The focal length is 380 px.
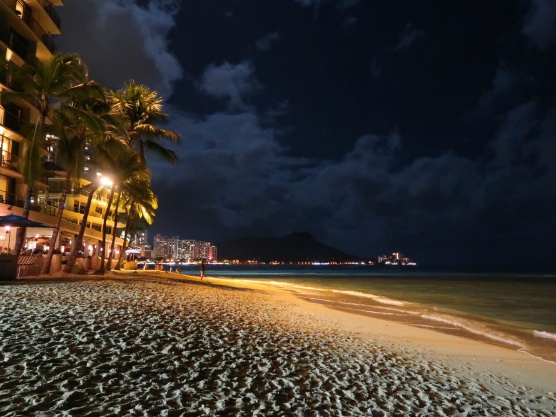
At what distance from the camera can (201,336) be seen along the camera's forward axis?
26.6ft

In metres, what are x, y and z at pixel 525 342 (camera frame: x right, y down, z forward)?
(8.63, 4.66, 12.87)

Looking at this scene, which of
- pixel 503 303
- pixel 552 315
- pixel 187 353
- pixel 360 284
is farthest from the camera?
pixel 360 284

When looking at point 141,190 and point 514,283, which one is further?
point 514,283

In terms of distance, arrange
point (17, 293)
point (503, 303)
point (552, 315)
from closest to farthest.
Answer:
point (17, 293) → point (552, 315) → point (503, 303)

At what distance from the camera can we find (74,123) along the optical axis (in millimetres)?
20698

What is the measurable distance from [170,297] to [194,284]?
33.1 feet

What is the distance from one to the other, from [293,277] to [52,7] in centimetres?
5143

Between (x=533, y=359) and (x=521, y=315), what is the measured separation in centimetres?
1354

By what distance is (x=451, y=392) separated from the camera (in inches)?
235

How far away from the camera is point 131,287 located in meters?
15.8

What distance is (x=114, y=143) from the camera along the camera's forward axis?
22.2 metres

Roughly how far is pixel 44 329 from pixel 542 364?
11303 millimetres

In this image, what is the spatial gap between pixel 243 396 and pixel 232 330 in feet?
13.1

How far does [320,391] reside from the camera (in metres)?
5.54

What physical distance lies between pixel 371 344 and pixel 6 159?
2907 centimetres

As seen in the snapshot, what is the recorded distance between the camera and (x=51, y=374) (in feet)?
17.3

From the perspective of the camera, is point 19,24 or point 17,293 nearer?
point 17,293

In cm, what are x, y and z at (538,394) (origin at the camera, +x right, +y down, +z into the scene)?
(462, 329, 654)

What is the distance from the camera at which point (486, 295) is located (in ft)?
111

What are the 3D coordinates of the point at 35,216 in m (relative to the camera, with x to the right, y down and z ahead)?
(-17.87, 0.60, 28.07)

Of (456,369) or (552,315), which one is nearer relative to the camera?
(456,369)

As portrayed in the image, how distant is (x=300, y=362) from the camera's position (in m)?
6.94
